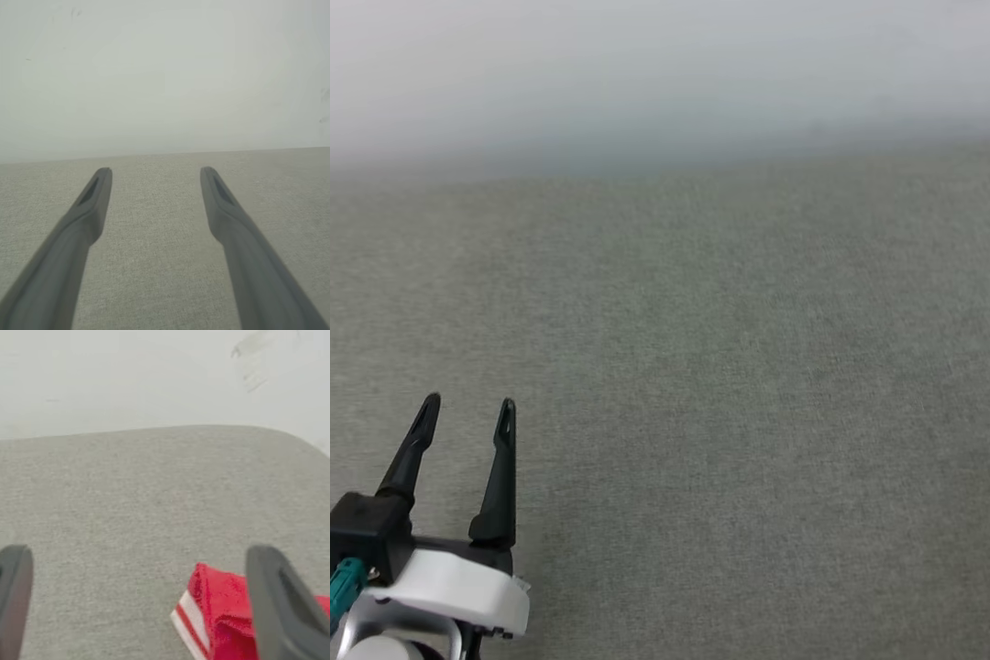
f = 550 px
If I drew a straight line from the surface at (274, 414) to the surface at (78, 513), how long would it be, in metres?
0.406
What's the 3D distance the surface at (92, 439) to the surface at (18, 431), in metres?
0.194
Which one is deeper in the image, the surface at (78, 513) or the surface at (92, 439)?
surface at (92, 439)
Where along the depth axis is the surface at (18, 431), counting from the camera, in metres?
0.614
What's the distance between the surface at (160, 456) and the surface at (251, 526), in metres?
0.112
Give me the range from the camera to the surface at (274, 414). Give it in metres.
0.684
